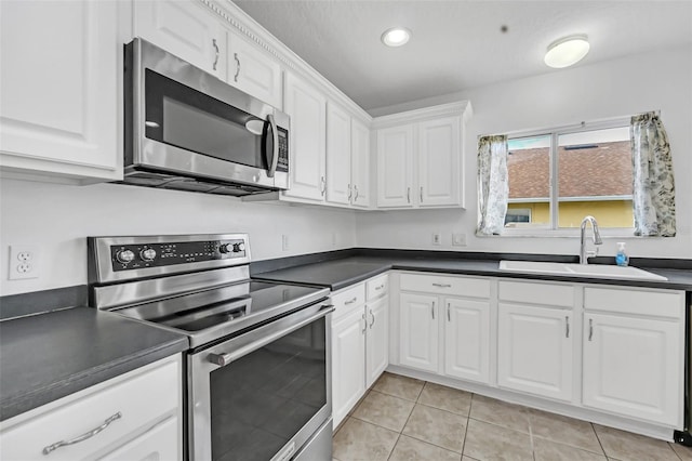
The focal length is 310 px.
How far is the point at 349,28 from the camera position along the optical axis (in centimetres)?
193

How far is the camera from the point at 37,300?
3.59 feet

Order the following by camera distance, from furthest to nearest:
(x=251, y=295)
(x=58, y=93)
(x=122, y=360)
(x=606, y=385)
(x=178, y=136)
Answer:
(x=606, y=385)
(x=251, y=295)
(x=178, y=136)
(x=58, y=93)
(x=122, y=360)

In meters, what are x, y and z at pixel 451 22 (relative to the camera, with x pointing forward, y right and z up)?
(1.87, 0.63, 1.24)

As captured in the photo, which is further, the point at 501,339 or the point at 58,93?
the point at 501,339

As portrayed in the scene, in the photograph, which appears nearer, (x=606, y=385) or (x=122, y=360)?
(x=122, y=360)

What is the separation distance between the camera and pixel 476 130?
109 inches

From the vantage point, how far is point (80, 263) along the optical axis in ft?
3.95

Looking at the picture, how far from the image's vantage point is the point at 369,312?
6.90ft

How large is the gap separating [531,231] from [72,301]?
297 centimetres

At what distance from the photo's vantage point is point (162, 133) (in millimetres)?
1109

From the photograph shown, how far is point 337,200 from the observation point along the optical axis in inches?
91.6

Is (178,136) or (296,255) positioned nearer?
(178,136)

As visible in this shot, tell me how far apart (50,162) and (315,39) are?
169 centimetres

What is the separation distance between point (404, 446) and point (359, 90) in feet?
8.77

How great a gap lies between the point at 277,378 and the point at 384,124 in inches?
89.1

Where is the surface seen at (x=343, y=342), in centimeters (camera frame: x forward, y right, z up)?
(179, -2, -64)

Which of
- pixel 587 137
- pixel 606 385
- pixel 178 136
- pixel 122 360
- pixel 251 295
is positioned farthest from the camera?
pixel 587 137

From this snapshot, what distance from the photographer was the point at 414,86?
8.87 ft

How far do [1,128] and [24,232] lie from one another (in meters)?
0.45

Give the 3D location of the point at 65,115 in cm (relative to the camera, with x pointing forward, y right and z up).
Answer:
(91, -82, 34)

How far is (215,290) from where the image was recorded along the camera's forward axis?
155 centimetres

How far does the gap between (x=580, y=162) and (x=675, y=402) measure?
66.4 inches
